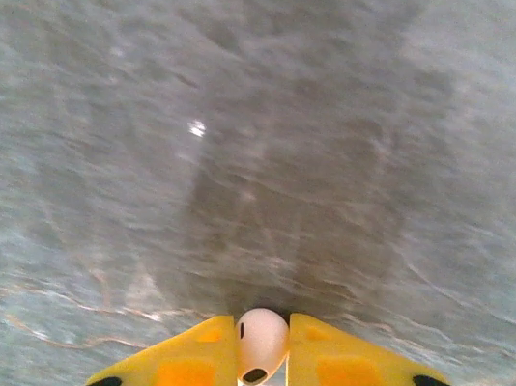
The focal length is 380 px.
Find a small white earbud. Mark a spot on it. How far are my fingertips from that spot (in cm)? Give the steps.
Where the fingertips would meet: pixel (266, 334), depth: about 9.3 cm
Small white earbud: pixel (261, 345), depth: about 8.3 cm
Forward = object depth - fingertip depth = 8.3 - 9.3 = -1.0 cm
Right of the fingertips: about -0.1 cm
Down from the fingertips: about -0.1 cm
Straight-line distance = sqrt(forward^2 + right^2 + down^2) = sqrt((-1.0)^2 + (-0.1)^2 + (-0.1)^2) = 1.0 cm
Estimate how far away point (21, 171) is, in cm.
7.7
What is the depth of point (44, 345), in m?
0.113
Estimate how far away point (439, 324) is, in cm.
8.6
